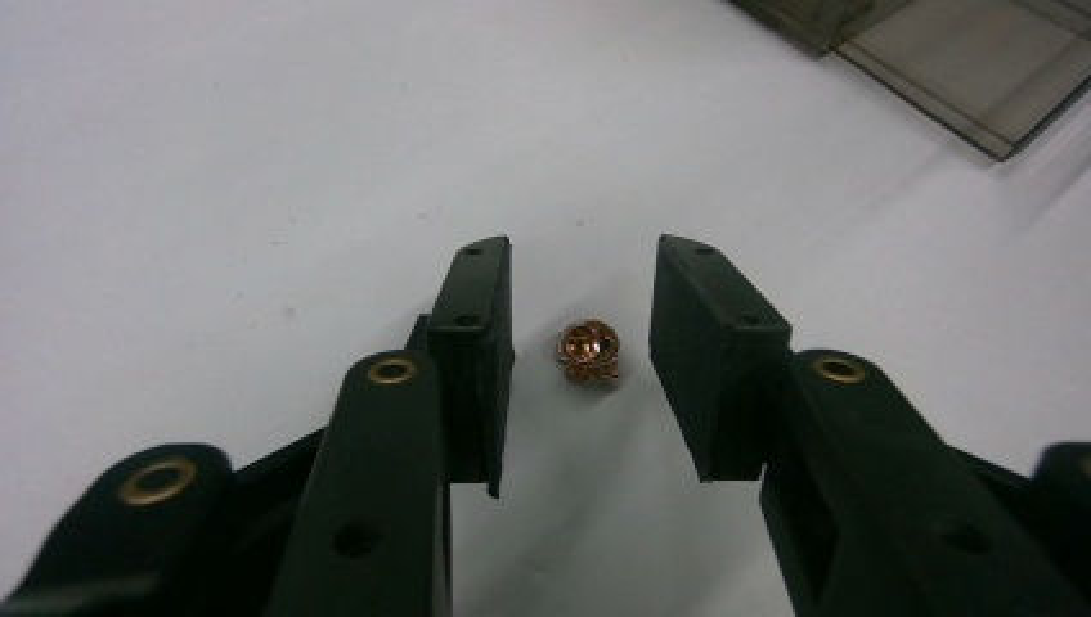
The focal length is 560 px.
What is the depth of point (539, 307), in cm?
11.9
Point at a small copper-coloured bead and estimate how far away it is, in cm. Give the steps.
Pixel: (587, 343)
Endpoints: (557, 350), (616, 350)
Apparent span = 616 - 557 = 59 px
Actual span: about 1.2 cm
Distance from the camera = focal length * actual span / apparent span = 560 * 1.2 / 59 = 11.4 cm
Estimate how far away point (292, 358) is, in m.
0.111
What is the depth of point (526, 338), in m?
0.115
